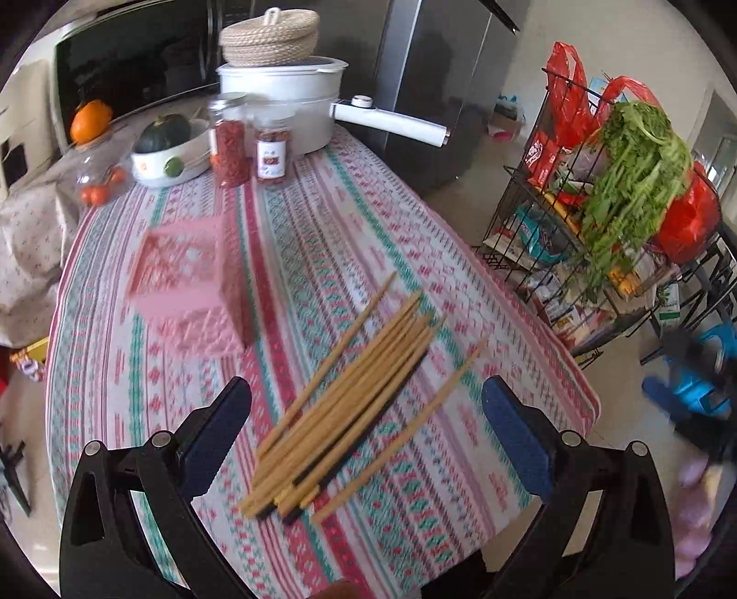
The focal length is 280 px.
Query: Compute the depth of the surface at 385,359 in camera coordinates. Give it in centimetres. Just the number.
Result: 25.1
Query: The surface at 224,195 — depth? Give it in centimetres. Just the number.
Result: 37.0
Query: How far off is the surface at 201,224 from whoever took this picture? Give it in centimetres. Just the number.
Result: 19.3
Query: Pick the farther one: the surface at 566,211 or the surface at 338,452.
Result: surface at 566,211
